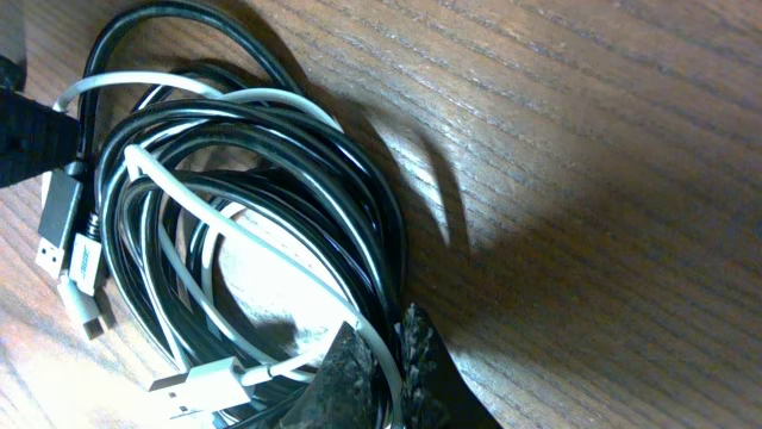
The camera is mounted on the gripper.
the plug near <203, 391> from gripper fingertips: 5 cm
